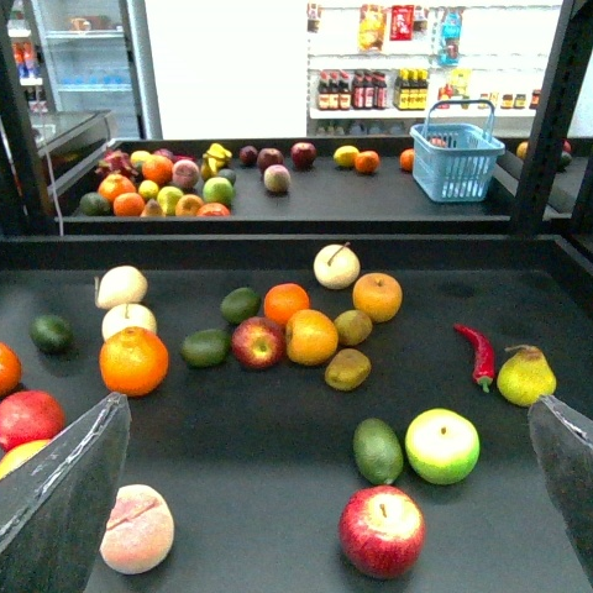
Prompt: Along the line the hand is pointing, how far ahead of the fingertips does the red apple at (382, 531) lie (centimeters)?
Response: Something like 21.1 cm.

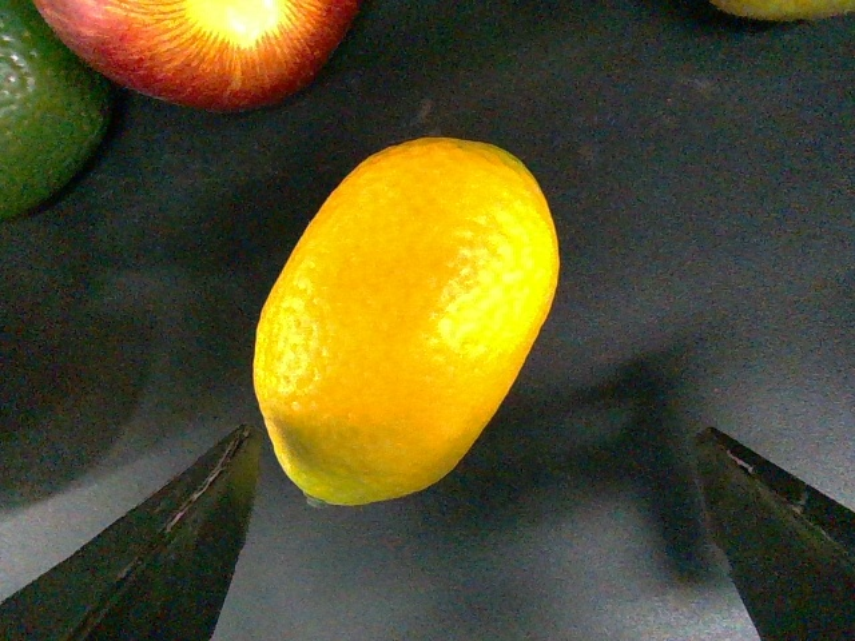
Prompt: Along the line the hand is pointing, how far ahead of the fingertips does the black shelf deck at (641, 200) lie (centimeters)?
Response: Something like 5.6 cm.

